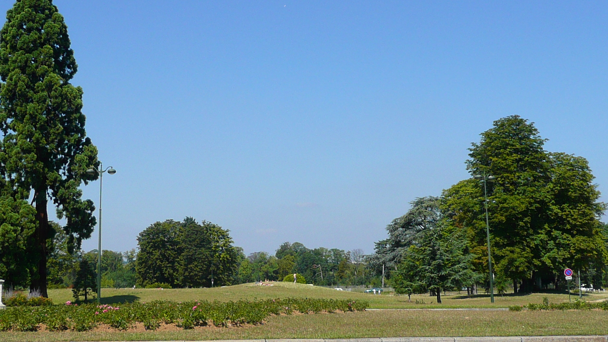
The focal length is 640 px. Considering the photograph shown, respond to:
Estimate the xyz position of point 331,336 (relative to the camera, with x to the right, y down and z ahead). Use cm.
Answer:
(63, 408, 1640)

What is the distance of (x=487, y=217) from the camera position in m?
51.6

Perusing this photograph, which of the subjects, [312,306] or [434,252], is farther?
[434,252]

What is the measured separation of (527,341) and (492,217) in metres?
40.4

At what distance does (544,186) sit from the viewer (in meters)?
56.4

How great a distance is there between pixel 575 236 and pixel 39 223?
4179 cm

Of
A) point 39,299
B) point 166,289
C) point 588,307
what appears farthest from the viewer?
point 166,289

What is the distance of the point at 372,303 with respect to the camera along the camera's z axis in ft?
147

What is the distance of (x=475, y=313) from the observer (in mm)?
27879

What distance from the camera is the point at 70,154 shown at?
135 ft

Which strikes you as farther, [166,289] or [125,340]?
[166,289]

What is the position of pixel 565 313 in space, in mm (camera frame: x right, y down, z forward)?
(10059, 5443, 26293)

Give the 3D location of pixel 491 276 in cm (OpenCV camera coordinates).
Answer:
(1398, 788, 5057)

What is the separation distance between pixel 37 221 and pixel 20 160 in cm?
384

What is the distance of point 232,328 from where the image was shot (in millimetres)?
17776

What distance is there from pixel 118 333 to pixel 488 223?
4287 cm

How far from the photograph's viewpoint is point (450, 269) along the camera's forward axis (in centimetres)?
4674

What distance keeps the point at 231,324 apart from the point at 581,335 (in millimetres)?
9006

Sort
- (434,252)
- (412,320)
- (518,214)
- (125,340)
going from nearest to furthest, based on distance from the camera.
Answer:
(125,340) → (412,320) → (434,252) → (518,214)

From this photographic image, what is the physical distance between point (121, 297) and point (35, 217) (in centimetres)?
1303

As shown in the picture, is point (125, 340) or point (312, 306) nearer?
point (125, 340)

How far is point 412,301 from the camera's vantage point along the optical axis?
48942mm

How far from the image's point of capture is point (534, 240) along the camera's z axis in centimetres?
5524
